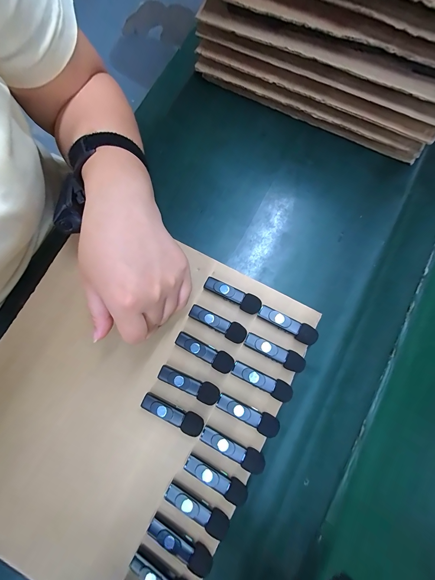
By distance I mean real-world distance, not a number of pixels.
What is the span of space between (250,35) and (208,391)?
0.379 m

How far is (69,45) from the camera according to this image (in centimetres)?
22.1

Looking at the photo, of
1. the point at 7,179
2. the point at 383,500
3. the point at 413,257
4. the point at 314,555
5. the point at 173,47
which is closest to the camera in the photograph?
the point at 7,179

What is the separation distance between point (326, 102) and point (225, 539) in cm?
46.3

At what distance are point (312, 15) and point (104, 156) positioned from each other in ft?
0.787

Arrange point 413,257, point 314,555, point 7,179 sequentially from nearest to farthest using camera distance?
point 7,179, point 314,555, point 413,257

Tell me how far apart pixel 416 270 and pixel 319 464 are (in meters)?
0.244

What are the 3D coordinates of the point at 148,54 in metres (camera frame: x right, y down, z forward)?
(-0.354, -1.206, 1.316)

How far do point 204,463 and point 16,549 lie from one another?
0.196 metres

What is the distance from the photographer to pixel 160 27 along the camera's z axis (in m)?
1.248

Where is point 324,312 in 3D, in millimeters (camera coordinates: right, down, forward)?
(117, 24, 282)

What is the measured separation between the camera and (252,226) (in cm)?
30.8

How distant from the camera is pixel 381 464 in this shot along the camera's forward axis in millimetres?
954

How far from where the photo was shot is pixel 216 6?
272 mm

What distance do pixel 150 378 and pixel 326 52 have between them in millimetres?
380

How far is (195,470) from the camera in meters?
0.244

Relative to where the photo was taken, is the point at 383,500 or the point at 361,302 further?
the point at 383,500

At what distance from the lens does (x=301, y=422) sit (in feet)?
0.863

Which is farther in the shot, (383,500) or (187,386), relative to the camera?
(383,500)

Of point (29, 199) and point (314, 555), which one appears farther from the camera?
point (314, 555)

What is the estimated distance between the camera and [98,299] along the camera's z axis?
21.6cm

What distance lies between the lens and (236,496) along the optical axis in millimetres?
240

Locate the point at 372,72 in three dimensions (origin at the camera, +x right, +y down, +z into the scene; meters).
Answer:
(0.154, -0.217, 0.255)
